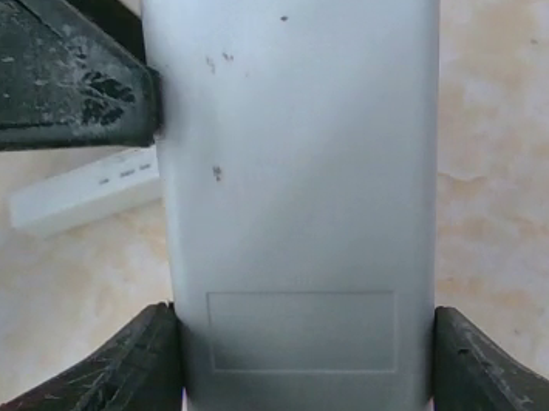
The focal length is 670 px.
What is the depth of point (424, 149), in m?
0.12
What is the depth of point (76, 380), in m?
0.10
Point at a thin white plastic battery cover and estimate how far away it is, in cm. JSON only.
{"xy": [291, 23], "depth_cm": 11.5}
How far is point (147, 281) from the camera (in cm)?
39.8
